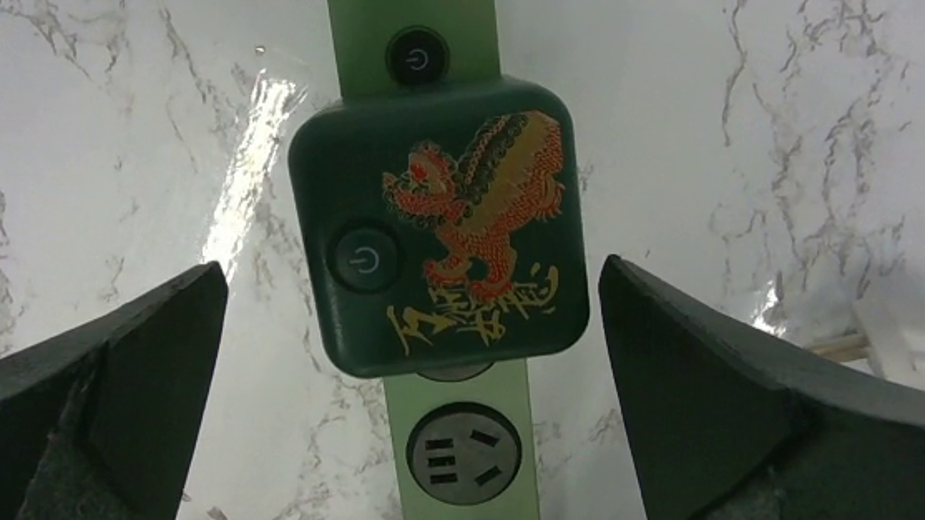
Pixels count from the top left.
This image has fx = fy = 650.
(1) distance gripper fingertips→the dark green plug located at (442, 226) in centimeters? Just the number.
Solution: 2.5
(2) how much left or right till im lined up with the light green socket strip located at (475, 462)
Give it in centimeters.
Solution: right 2.0
